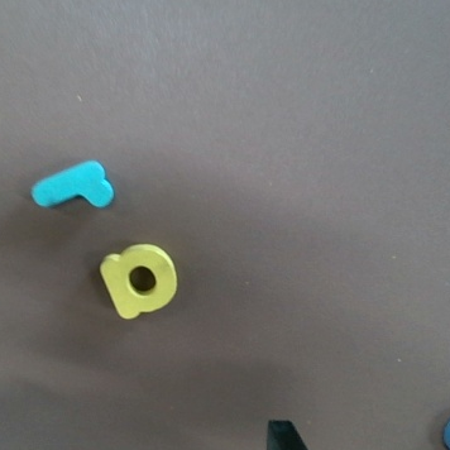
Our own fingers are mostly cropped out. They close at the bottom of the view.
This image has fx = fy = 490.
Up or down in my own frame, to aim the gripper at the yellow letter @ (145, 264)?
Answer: It's up.
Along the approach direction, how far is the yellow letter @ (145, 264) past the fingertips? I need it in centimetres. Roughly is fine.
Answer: About 2 centimetres, forward only.
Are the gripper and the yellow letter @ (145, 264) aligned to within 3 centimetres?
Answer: no
